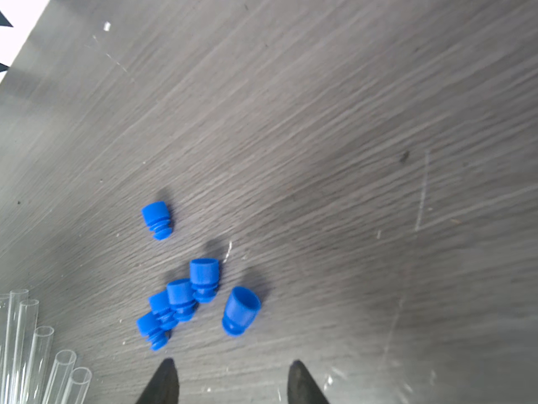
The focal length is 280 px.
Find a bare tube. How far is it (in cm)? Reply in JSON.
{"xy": [63, 365], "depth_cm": 24.5}
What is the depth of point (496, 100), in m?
0.099
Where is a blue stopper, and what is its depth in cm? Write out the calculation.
Position in the image: (242, 308)
Edge pixels: (228, 334), (250, 290)
Apparent size = √((250 − 228)² + (334 − 290)²) = 49 px
Physical size ≈ 2.3 cm
Distance = focal length × physical size ÷ apparent size = 280 × 2.3 ÷ 49 = 13.1 cm
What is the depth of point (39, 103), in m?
0.321
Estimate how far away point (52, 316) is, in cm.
26.5
